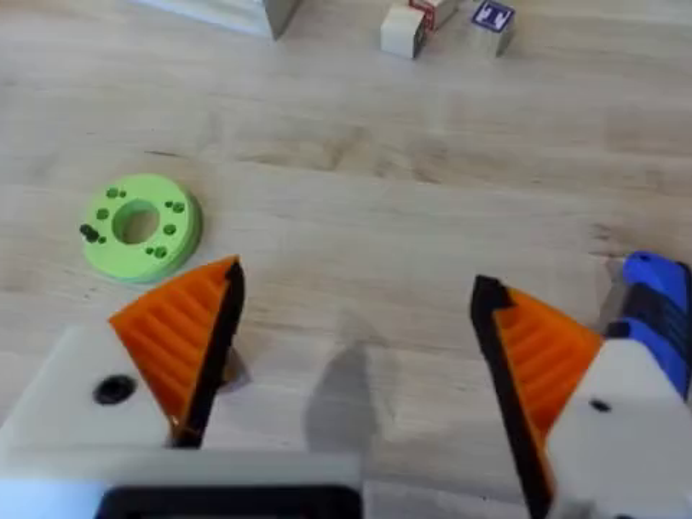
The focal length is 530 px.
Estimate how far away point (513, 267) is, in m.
0.395
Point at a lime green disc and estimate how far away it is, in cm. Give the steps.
Pixel: (142, 221)
Endpoints: (81, 228), (201, 228)
Span in pixels = 201 - 81 = 120 px
Actual span ~ 8.7 cm
Distance = focal length * actual span / span in pixels = 530 * 8.7 / 120 = 38.4 cm
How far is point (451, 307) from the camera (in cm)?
38.8
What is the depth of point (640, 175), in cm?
41.4
